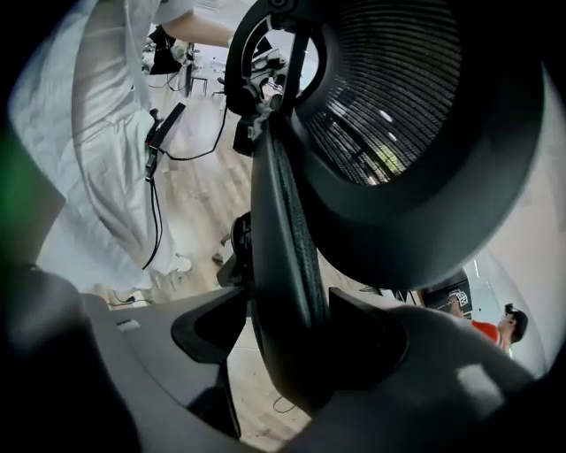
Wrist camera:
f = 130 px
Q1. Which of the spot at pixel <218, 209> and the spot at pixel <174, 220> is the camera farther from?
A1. spot at pixel <218, 209>

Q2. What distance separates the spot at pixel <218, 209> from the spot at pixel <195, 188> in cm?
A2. 31.3

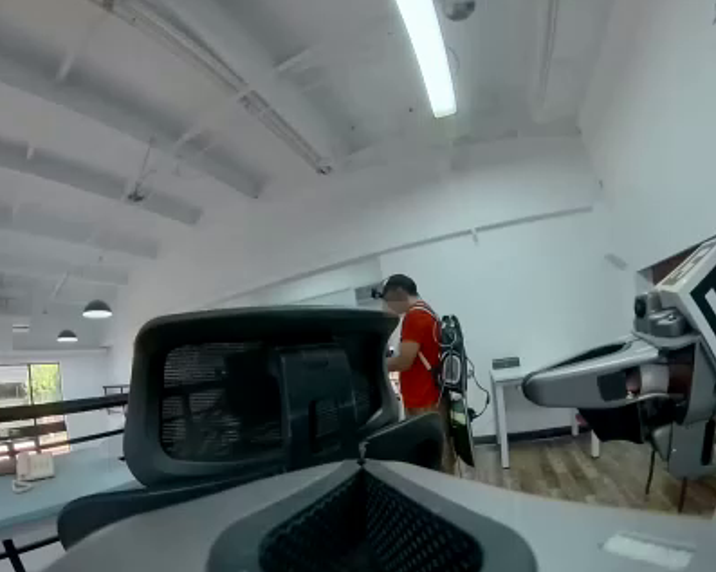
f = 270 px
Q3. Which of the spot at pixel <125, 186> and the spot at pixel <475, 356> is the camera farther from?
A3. spot at pixel <125, 186>

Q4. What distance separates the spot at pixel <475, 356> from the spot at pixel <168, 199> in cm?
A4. 471.4

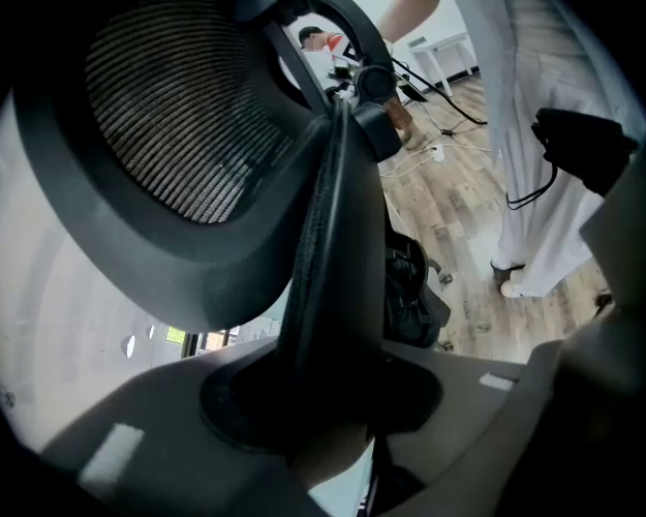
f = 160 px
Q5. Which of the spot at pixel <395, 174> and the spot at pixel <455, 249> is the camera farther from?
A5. spot at pixel <395, 174>

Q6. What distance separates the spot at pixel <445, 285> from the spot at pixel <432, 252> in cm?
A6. 24.2

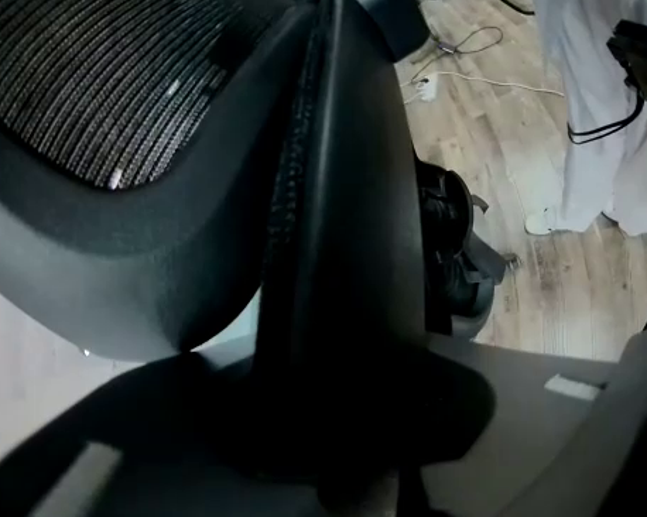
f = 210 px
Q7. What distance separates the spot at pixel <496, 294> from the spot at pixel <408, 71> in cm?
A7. 166.8

